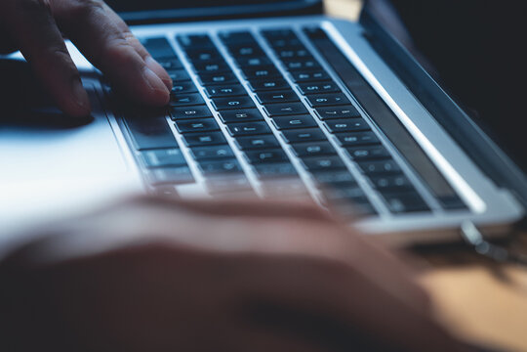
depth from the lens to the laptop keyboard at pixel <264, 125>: 37.0 centimetres
